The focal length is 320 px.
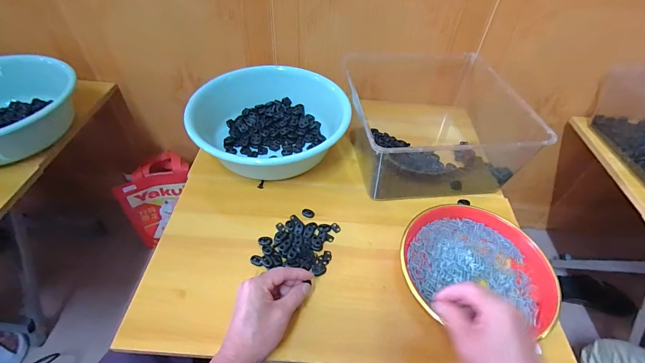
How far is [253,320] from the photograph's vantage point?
382 mm

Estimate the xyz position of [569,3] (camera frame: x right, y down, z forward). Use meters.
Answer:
(0.480, -0.345, 0.624)

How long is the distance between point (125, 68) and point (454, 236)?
840 millimetres

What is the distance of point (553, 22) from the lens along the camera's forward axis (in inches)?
25.65

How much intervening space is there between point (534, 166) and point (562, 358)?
62.7 centimetres

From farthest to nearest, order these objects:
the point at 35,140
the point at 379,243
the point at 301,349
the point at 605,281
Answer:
the point at 605,281, the point at 35,140, the point at 379,243, the point at 301,349

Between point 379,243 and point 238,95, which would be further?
point 238,95

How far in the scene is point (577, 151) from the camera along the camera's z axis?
0.849 meters

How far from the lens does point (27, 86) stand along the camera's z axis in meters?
0.732

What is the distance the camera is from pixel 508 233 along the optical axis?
1.743ft

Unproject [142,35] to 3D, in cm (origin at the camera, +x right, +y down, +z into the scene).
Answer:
(-45.5, -36.7, 81.2)

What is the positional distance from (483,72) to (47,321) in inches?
50.42

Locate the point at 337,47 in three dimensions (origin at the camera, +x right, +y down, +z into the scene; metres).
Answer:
(0.033, -0.286, 0.687)

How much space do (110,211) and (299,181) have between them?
760 mm

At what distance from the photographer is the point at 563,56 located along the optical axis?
0.692 metres

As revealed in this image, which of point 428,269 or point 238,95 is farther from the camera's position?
point 238,95

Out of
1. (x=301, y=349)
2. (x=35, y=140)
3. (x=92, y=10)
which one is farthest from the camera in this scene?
(x=92, y=10)

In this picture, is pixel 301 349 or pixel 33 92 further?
pixel 33 92

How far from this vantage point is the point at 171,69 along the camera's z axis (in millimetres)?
944

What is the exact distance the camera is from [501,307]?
1.053 feet

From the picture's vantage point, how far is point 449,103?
772 millimetres

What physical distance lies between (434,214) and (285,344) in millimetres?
316

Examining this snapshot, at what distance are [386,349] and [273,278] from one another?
0.613 ft
